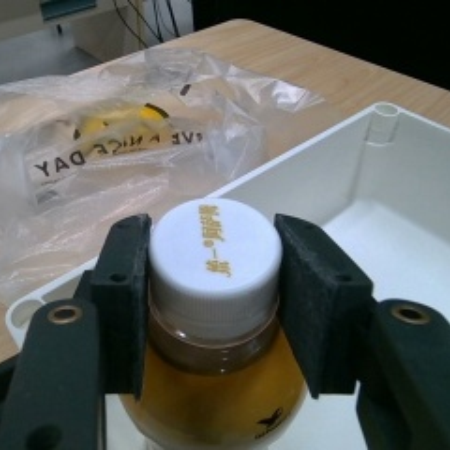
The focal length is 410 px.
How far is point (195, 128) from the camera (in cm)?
38.0
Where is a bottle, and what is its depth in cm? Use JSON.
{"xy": [225, 387], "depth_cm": 8.3}
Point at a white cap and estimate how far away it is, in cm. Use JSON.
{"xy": [205, 312], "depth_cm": 7.7}
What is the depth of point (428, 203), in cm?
30.0
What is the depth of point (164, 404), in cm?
8.5
